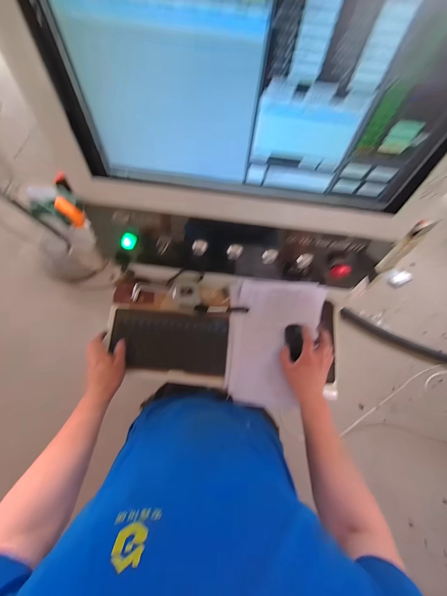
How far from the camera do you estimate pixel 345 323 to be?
1529 mm

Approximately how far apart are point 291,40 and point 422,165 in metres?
0.242

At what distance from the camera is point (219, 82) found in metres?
0.284

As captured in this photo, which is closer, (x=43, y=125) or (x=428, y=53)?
(x=428, y=53)

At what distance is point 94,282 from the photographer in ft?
5.220

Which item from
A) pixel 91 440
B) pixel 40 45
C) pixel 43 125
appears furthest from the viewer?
pixel 91 440

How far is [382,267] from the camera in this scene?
530 millimetres

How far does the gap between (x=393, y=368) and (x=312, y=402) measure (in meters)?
1.301

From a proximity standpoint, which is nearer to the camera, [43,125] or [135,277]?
[43,125]

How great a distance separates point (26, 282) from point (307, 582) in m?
1.834

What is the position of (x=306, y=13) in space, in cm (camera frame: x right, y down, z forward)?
(8.0, -27.5, 22.7)

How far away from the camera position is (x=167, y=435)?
0.420m

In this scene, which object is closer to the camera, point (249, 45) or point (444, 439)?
point (249, 45)

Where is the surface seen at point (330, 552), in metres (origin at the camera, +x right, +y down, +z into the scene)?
(0.148, 0.352, 0.324)

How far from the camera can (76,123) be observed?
1.089ft

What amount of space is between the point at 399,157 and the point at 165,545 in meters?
0.632

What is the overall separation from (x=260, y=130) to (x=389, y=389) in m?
1.619

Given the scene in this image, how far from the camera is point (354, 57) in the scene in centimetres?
24.9

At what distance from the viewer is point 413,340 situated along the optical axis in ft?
5.344

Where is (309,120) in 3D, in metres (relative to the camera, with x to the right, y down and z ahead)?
(0.112, -0.230, 0.304)

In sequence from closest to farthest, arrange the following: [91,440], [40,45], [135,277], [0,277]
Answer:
[40,45] < [91,440] < [135,277] < [0,277]

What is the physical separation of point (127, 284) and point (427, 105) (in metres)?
0.615

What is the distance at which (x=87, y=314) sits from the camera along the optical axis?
169.6 cm
